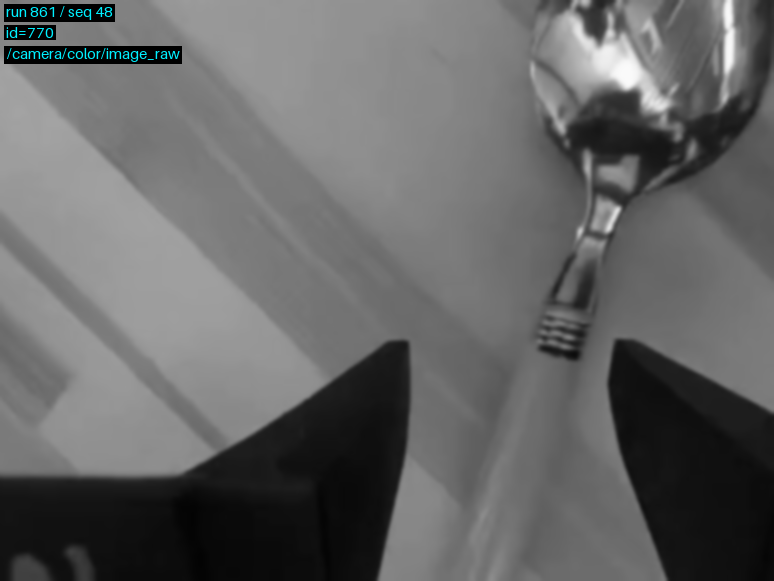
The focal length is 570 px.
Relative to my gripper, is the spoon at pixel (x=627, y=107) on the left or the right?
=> The spoon at pixel (x=627, y=107) is positioned to the gripper's right.
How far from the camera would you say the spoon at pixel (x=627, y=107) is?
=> Relative to the camera, the spoon at pixel (x=627, y=107) sits at a depth of 101 mm.
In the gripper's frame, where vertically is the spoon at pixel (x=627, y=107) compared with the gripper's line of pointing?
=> In gripper coordinates, the vertical delta from the gripper's pointing axis to the spoon at pixel (x=627, y=107) is 47 mm up.
